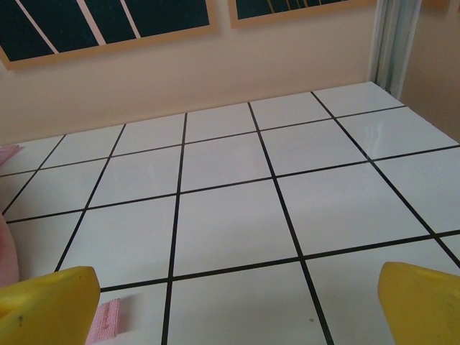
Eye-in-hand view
My fingers need to get to the pink fabric at x=104, y=327. Left or right, up or down, forward or back, by how much each? Answer in inches. A rough figure will do. Don't use digits.

Three inches left, then four inches down, then two inches forward.

